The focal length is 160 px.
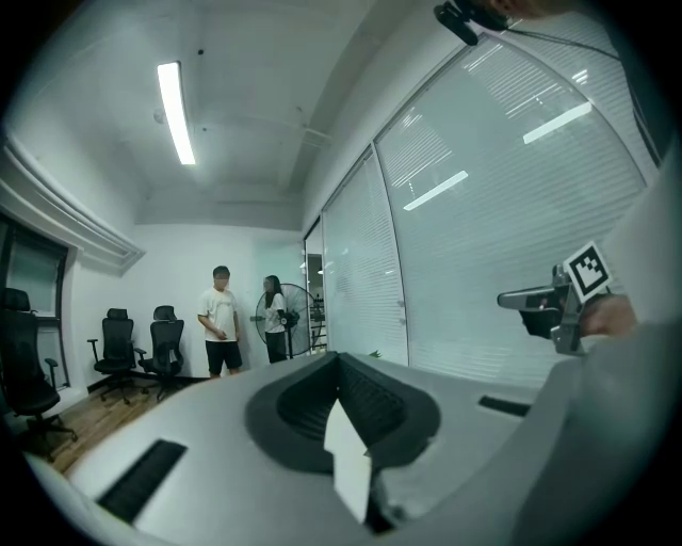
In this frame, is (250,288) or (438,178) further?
(250,288)

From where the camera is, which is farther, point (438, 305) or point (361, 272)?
point (361, 272)

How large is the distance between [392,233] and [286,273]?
210.7cm

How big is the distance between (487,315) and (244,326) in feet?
8.85

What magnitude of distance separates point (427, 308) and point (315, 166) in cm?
265.0

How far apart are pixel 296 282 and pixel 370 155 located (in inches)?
83.88

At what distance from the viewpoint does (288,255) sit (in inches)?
105.64

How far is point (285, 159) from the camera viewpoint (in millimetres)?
2207

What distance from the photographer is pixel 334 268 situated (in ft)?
5.36

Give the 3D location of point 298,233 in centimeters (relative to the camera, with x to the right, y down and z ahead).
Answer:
(-76.5, -73.4, 285.9)

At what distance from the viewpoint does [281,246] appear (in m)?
2.66

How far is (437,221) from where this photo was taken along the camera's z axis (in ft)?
2.16

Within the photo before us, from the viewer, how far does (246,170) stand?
2.30 metres

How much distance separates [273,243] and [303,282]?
0.83 meters

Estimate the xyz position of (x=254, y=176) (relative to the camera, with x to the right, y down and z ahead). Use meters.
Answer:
(-1.586, -1.774, 2.491)

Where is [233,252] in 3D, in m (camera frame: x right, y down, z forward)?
(-1.701, -0.330, 2.287)

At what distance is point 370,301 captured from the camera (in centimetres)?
107.7

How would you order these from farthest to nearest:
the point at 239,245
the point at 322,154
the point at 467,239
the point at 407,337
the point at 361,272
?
the point at 239,245 → the point at 322,154 → the point at 361,272 → the point at 407,337 → the point at 467,239

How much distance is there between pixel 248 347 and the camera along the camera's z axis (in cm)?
211.9

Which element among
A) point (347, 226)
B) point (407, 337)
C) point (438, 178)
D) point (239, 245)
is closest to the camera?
point (438, 178)

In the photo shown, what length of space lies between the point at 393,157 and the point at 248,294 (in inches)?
98.30

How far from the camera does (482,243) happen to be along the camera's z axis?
1.591ft

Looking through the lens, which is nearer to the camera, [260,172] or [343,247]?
[343,247]
